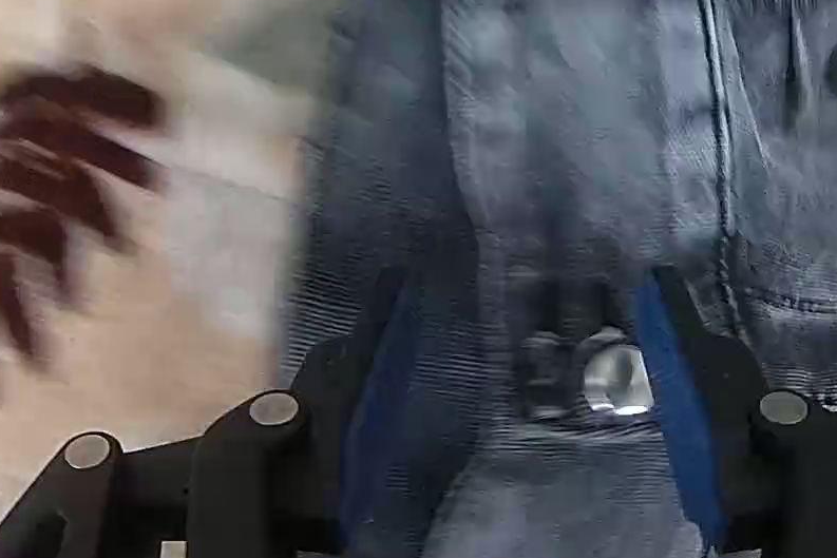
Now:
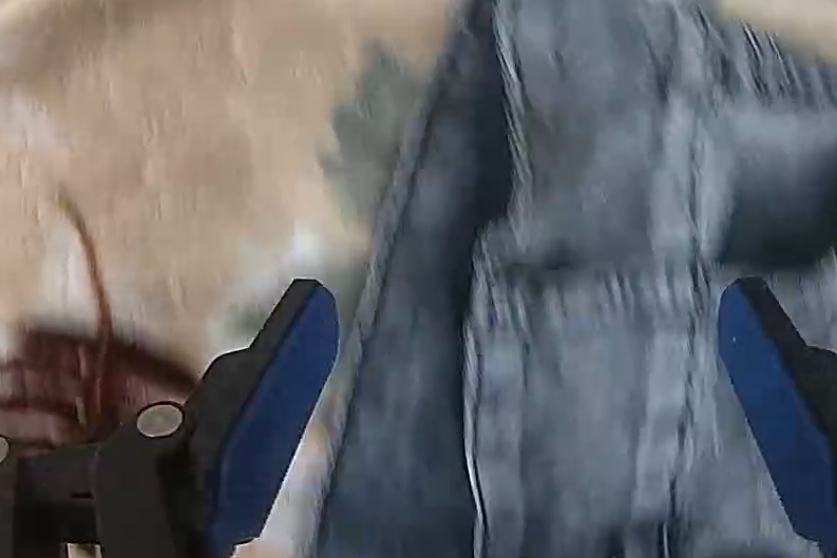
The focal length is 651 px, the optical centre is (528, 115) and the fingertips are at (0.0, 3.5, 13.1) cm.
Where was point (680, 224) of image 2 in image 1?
out of view
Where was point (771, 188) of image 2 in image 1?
out of view
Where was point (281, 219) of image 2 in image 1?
out of view
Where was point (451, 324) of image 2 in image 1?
[431, 17]
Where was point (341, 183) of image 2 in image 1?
out of view
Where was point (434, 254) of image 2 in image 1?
out of view
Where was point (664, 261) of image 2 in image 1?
out of view
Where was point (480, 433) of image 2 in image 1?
[474, 119]
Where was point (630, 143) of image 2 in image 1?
out of view
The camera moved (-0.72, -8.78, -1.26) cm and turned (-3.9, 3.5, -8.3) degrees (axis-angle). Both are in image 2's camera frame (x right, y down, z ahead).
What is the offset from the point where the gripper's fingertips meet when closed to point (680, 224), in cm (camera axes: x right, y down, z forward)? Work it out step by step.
Match in image 1: out of view, so can't triangulate
Depth by eye ≈ 17.3 cm
Right of the camera ≈ 4.2 cm
Down from the camera ≈ 3.0 cm
Offset = (right, down, depth) − fingertips = (4.2, 3.0, 17.3) − (0.0, 3.5, 13.1) = (4.2, -0.5, 4.2) cm
Between the fingers? no
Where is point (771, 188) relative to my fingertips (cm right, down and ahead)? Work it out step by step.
Match in image 1: out of view, so can't triangulate
Depth by eye ≈ 18.0 cm
Right of the camera ≈ 7.1 cm
Down from the camera ≈ 2.1 cm
Offset = (right, down, depth) − fingertips = (7.1, 2.1, 18.0) − (0.0, 3.5, 13.1) = (7.1, -1.4, 4.9) cm
Between the fingers? no
